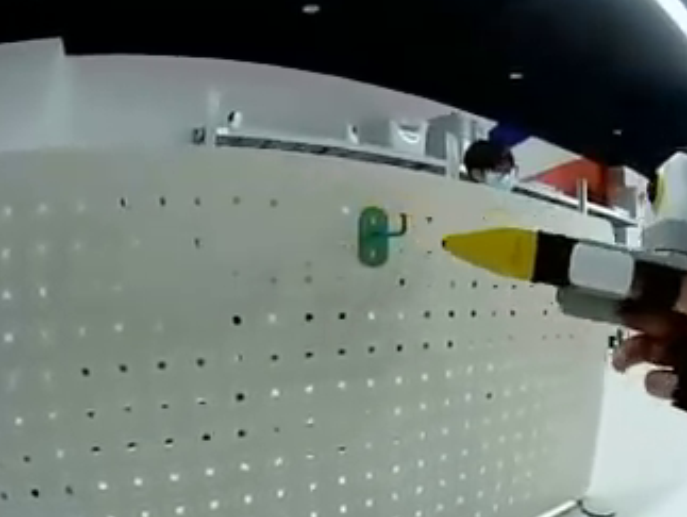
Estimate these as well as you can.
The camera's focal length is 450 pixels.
1. How far apart, point to point, are the white pegboard near 235,396 and the green hook near 375,235? Round it.
Straight line: 15 centimeters.
2. Find the depth of the spot at pixel 241,456. Round it.
I'd say 29 centimeters.
3. What's the additional depth of the green hook near 375,235 compared with the white pegboard near 235,396? Round it.
It's 5 centimeters farther away.
4. Looking at this photo, what's the depth of the spot at pixel 600,26? Round it.
Its depth is about 242 centimeters.
5. Can you tell how far the spot at pixel 645,88 is from the camera? Round it.
About 297 centimeters.
6. If you measured straight from the spot at pixel 260,454 to the spot at pixel 115,488 with a ruler, what would you get? Round it.
~11 centimeters
